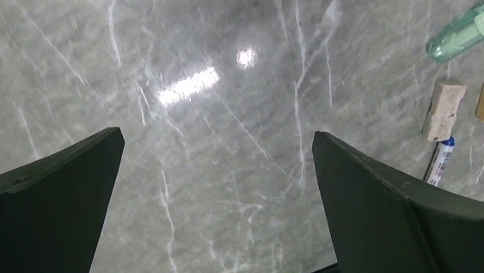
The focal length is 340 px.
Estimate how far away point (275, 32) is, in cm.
26.3
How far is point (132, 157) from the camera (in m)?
0.302
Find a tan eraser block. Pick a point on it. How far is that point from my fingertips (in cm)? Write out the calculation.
Where the fingertips would meet: at (216, 137), depth ≈ 14.9 cm
Tan eraser block: at (450, 92), depth ≈ 28.1 cm
Ahead = object depth − fingertip depth = 28.1 − 14.9 = 13.2 cm
Right of the fingertips ≈ 19.1 cm
Down from the fingertips ≈ -2.1 cm
Distance = √(ahead² + right² + down²) = √(13.2² + 19.1² + (-2.1)²) = 23.3 cm
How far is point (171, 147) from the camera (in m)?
0.300
